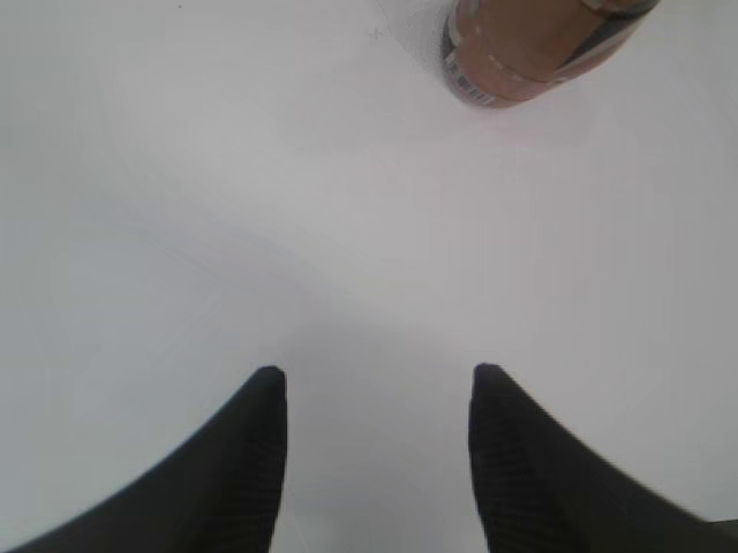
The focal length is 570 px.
Teleop check — nudging the hand 60 mm forward, would it still be short of the bottle seen at 511,51?
Answer: Yep
Which way, and how far, should the hand shift sideways to be centered on the bottle seen at 511,51? Roughly is fine.
Answer: 50 mm to the right or so.
